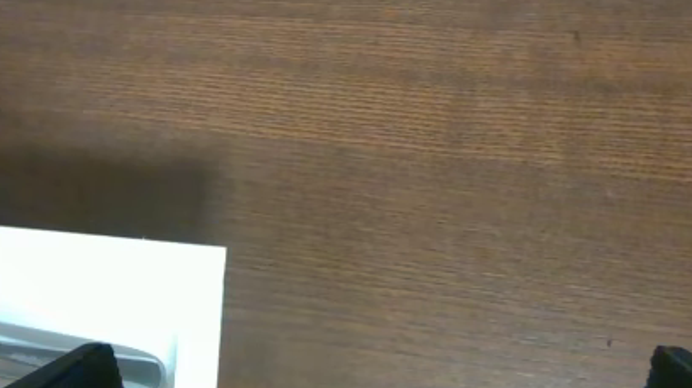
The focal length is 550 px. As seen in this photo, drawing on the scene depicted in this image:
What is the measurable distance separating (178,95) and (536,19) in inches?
7.74

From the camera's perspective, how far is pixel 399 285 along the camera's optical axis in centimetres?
28.5

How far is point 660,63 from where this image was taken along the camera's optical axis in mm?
274

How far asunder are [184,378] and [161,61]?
0.167m

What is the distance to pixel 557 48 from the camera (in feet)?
0.921

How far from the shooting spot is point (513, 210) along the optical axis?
280 millimetres

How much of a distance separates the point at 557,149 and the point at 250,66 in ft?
0.553

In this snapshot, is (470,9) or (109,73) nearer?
(470,9)

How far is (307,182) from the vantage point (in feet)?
0.959

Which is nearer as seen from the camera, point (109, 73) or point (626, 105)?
point (626, 105)

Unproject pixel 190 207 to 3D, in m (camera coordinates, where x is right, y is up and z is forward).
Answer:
(-0.082, -0.007, 0.298)

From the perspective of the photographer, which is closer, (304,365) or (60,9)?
(304,365)

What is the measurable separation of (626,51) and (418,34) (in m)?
0.110

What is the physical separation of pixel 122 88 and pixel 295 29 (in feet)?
0.329

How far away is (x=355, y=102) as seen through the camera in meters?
0.291

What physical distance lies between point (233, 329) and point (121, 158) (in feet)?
0.362

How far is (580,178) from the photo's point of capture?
27.6cm

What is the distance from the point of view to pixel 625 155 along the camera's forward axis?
0.274m

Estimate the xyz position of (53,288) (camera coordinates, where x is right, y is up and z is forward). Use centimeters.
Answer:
(-15.4, -5.0, 30.0)

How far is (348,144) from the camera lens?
11.45 inches

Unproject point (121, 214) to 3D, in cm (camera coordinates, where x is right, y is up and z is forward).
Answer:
(-12.0, -1.1, 30.3)
